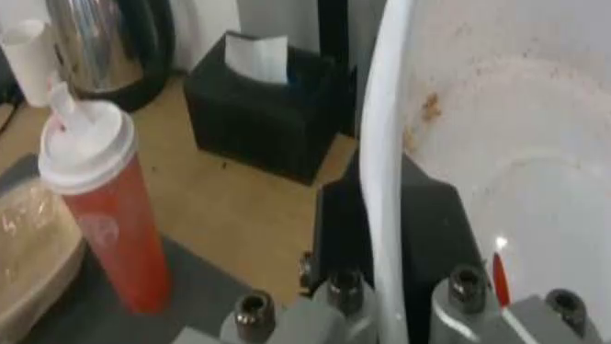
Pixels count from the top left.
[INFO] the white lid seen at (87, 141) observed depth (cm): 42.0
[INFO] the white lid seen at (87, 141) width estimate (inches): 3.4
